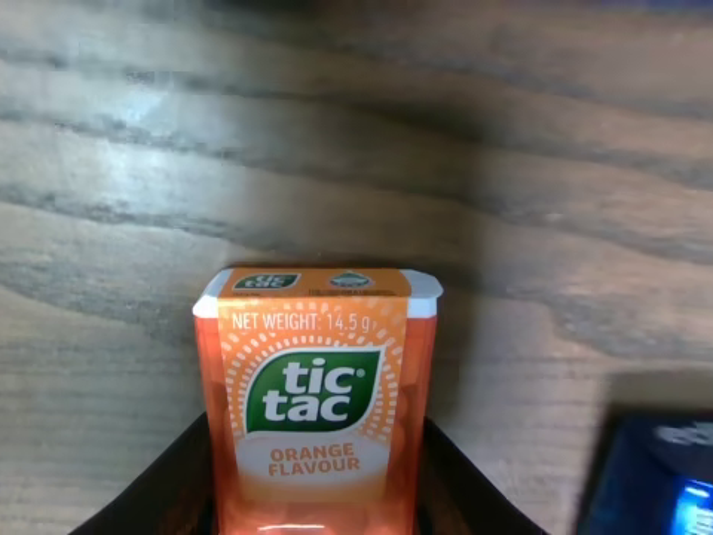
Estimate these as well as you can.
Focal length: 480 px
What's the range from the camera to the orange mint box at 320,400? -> Maybe 7.6 cm.
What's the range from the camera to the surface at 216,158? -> Maybe 8.3 cm.
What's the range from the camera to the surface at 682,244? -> Maybe 10.0 cm.
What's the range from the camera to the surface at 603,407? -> Maybe 10.9 cm.
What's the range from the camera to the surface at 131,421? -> Maybe 9.6 cm.
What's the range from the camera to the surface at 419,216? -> Maybe 9.1 cm.
